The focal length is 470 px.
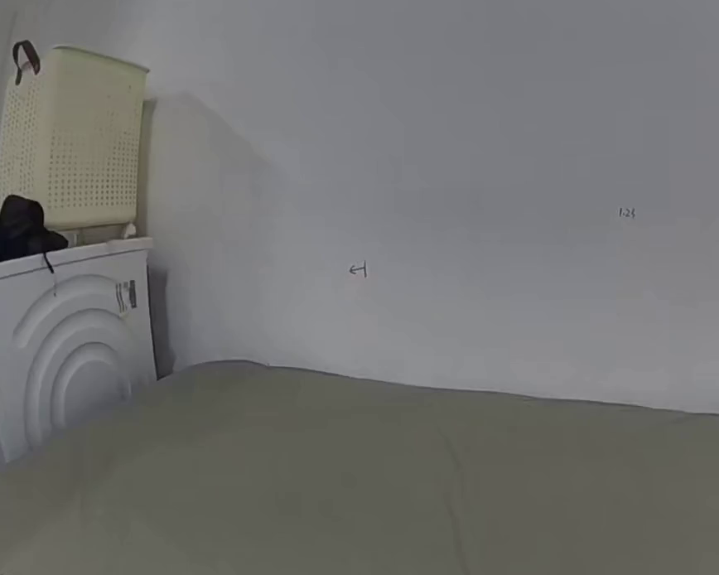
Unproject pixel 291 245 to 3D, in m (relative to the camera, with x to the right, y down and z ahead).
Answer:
(-0.181, -0.113, 1.268)

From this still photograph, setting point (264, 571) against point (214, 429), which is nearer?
point (264, 571)

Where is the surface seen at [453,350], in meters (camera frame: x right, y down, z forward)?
(0.231, 0.154, 1.145)

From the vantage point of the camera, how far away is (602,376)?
3.366 feet

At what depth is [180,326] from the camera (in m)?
1.42

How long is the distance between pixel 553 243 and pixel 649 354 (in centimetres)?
36.9

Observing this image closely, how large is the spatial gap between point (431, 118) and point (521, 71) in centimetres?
24.2

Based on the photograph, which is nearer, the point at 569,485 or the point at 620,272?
the point at 569,485

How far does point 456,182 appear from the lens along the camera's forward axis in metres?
1.11

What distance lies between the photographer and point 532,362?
1.08 metres

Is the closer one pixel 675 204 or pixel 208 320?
pixel 675 204

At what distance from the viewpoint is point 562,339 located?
1.05m

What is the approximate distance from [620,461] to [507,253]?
568mm

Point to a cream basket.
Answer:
(72, 146)

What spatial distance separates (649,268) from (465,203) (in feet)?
1.54

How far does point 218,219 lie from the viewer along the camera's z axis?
1.34m

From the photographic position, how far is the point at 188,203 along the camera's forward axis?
1370mm

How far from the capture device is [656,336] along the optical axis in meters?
0.97
